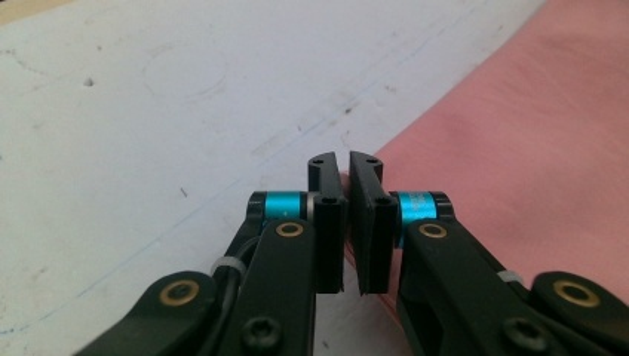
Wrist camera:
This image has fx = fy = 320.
Input: How far is the spot at pixel x=284, y=202 from me, looking through this camera in centimeters? Just the number.
Output: 8.7
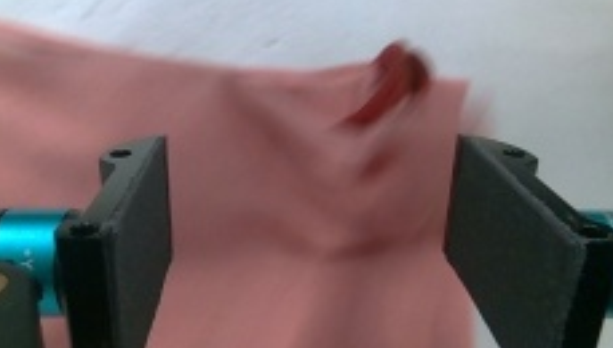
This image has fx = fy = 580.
Input: How far is the spot at pixel x=49, y=54 from me, looking through this camera in centimeters? Just the number.
Output: 20.4
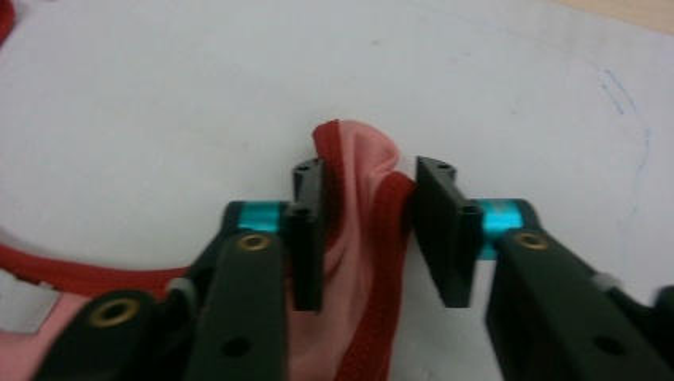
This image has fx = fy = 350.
Input: How far is the spot at pixel x=127, y=50 from me, looking through this camera in centimeters? Just the number.
Output: 14.8
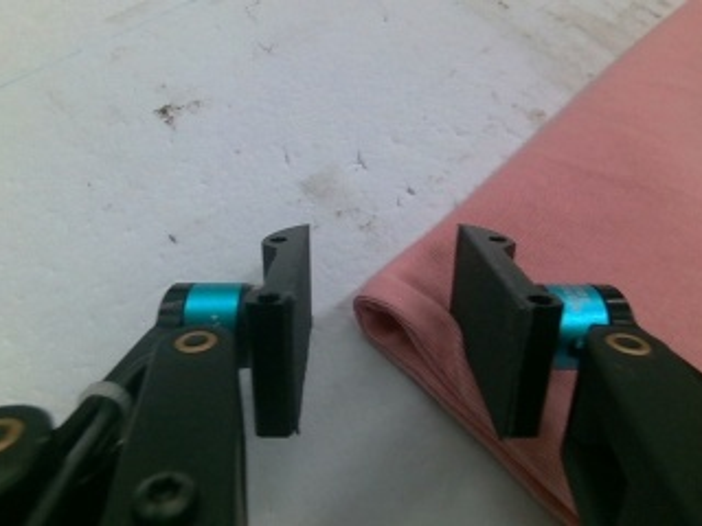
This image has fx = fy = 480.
Input: How far is the spot at pixel x=308, y=417 from me, looking through this camera in centimeters? Just the number.
Output: 10.1
